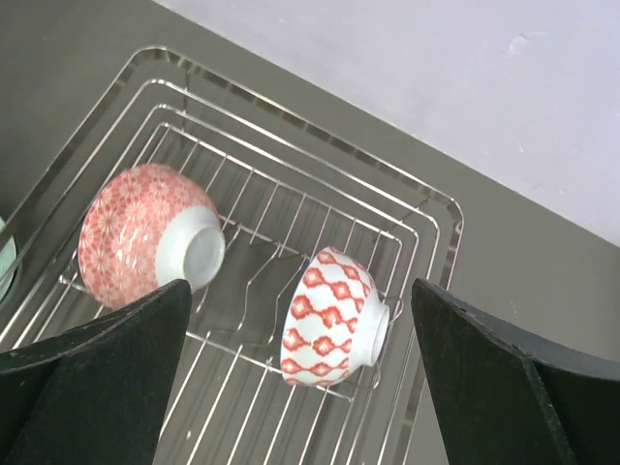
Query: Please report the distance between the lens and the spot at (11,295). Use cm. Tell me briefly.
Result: In this image, the depth of the spot at (11,295) is roughly 30.6 cm.
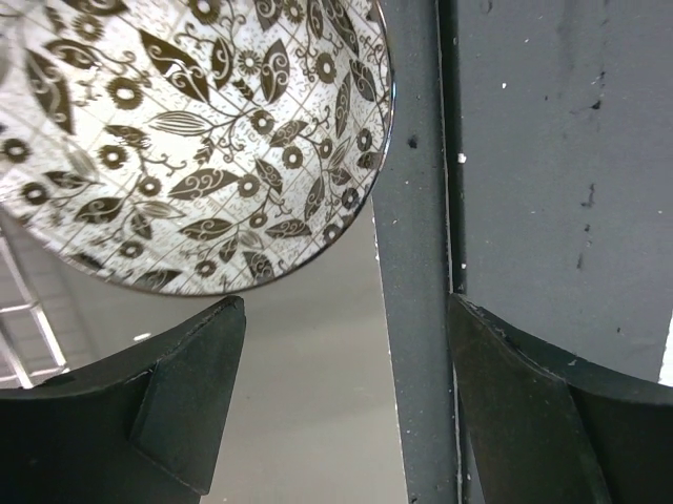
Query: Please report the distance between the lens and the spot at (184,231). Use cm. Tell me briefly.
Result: In this image, the depth of the spot at (184,231) is roughly 14.8 cm.
